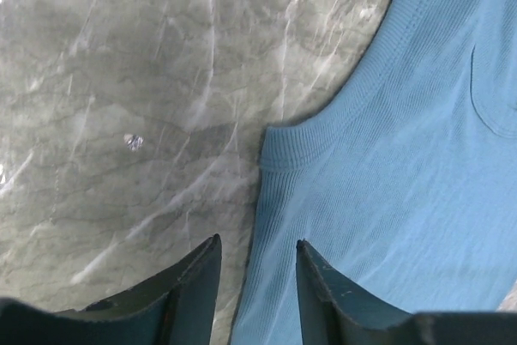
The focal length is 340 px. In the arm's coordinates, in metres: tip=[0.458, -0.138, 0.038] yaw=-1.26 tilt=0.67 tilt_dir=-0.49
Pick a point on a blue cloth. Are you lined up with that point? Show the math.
Blue cloth: pixel (412, 182)
Where the gripper would land if it went straight down: (235, 223)
Error right in the picture ≈ 0.126 m
Error up in the picture ≈ 0.000 m
Picture right, in the arm's axes = (cos(yaw), sin(yaw)) = (cos(-1.26), sin(-1.26)) = (0.306, -0.952)
Picture up, in the arm's axes = (-sin(yaw), cos(yaw)) = (0.952, 0.306)
Move = error right × picture right + error up × picture up = 0.126 × (0.306, -0.952) + 0.000 × (0.952, 0.306) = (0.039, -0.120) m
New position = tip + move = (0.458, -0.138) + (0.039, -0.120) = (0.497, -0.258) m
Length of the move = √(0.039² + (-0.120)²) = 0.126 m
Lined up (within 0.02 m)? 0.126 ≥ 0.02, so no
